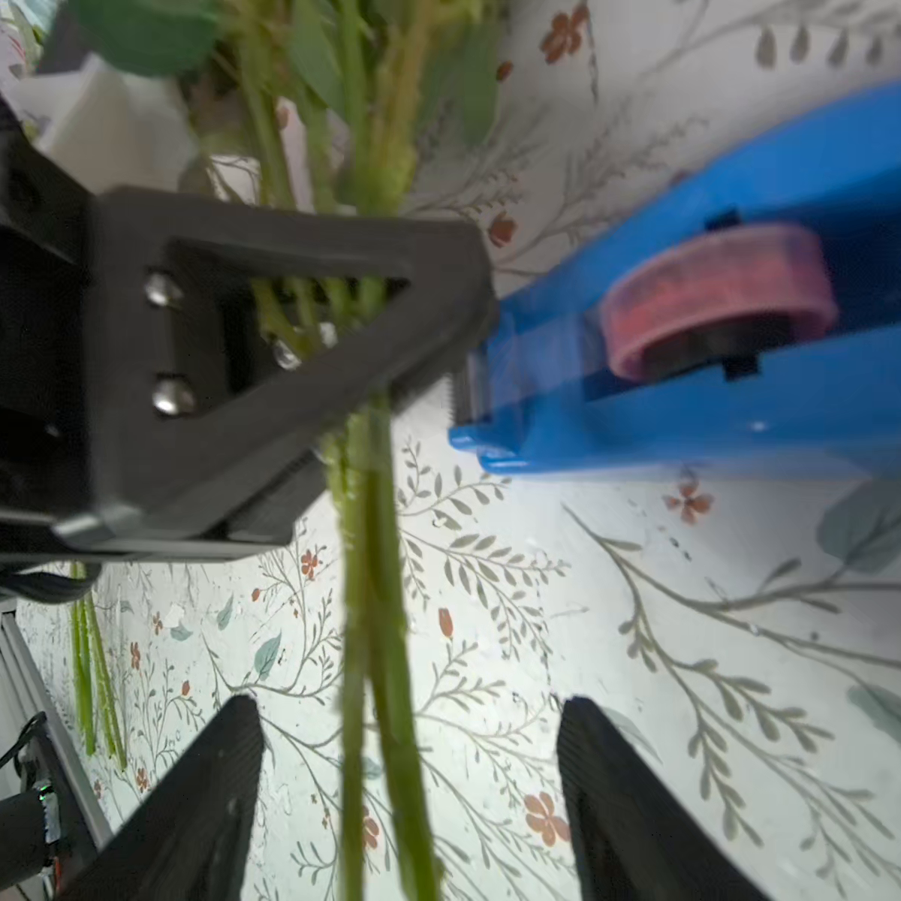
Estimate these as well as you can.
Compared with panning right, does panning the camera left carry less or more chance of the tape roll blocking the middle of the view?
Less
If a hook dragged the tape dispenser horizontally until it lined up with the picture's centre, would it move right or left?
Left
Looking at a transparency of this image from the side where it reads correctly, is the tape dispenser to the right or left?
Right
